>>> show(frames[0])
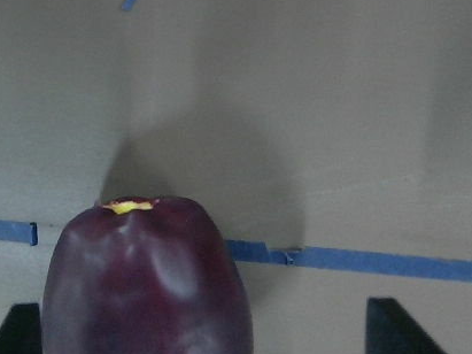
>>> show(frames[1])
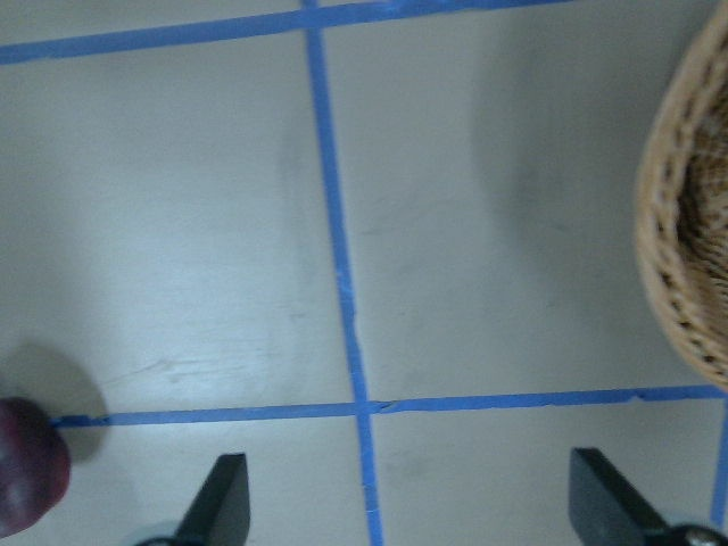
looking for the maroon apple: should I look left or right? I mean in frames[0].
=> left
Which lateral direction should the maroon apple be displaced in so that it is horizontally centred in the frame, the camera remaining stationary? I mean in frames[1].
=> right
